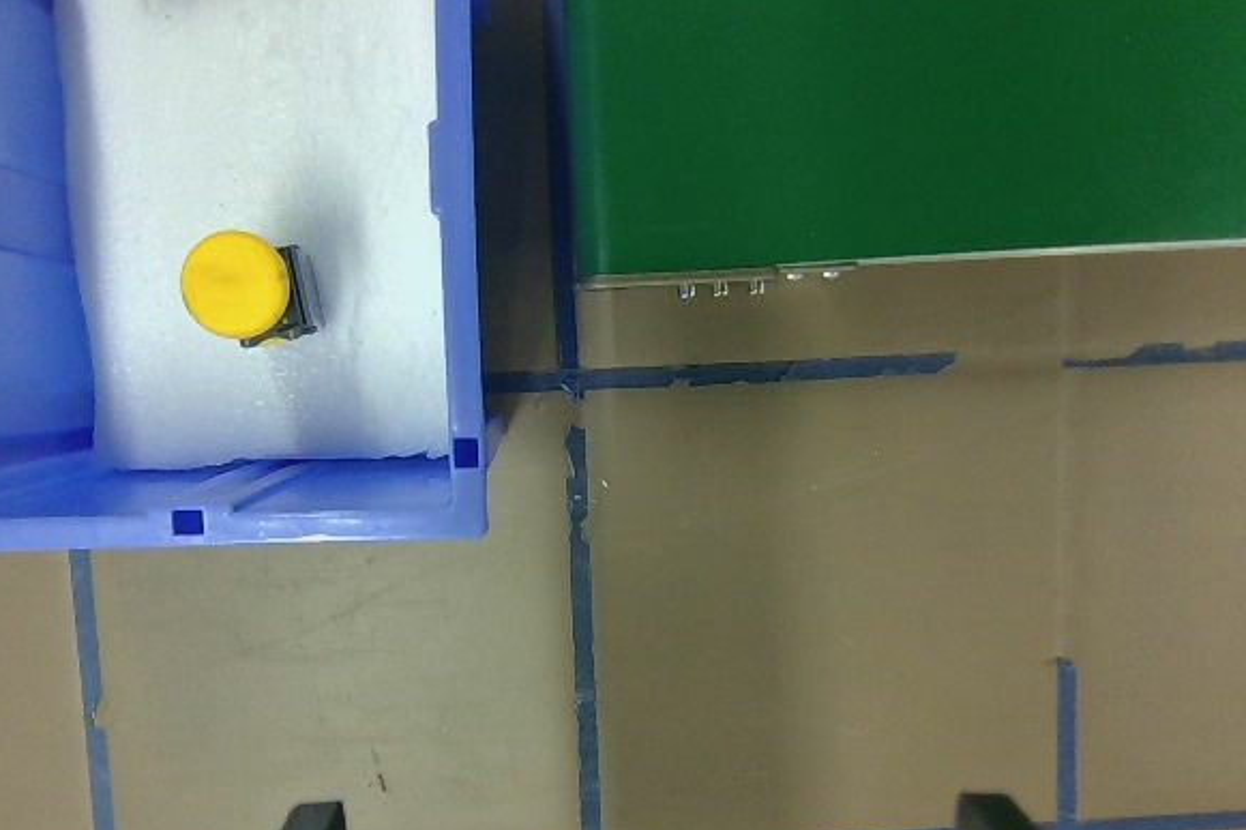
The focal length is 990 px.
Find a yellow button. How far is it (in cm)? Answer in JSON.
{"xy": [232, 279], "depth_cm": 36.1}
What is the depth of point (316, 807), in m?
0.142
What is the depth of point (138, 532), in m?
0.339
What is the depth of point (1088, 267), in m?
0.476
